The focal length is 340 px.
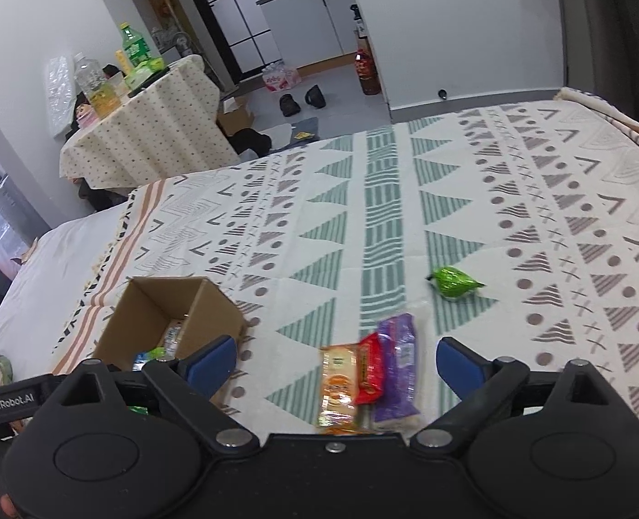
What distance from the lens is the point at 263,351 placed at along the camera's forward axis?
38.9cm

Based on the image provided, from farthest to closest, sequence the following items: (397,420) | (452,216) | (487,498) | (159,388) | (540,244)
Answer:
(452,216), (540,244), (397,420), (159,388), (487,498)

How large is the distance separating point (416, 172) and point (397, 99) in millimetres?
1216

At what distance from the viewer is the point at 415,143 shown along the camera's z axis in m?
0.571

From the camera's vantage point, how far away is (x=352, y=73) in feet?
7.304

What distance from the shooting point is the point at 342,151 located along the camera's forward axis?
643mm

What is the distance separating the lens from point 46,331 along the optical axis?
24.86 inches

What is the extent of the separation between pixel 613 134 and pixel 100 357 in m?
0.842

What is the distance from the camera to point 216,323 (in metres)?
0.356

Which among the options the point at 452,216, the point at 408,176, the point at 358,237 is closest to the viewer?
the point at 452,216

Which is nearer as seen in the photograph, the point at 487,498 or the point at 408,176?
the point at 487,498

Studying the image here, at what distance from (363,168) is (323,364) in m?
0.373

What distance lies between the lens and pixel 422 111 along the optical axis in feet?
4.882

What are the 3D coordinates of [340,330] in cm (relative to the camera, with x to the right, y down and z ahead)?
(2.3, 7.9, 37.5)

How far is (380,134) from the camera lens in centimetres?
63.5

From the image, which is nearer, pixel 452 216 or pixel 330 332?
pixel 330 332

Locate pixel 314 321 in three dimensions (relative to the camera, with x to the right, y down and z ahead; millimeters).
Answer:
(-6, 73, 397)

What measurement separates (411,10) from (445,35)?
0.194 meters

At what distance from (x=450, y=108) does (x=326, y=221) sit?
126.5 cm

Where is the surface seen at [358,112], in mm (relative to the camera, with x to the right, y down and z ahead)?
(209, -819, 1770)

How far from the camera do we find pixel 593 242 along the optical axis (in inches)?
12.32

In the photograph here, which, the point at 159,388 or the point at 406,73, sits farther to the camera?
the point at 406,73

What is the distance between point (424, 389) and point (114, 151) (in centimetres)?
98.6
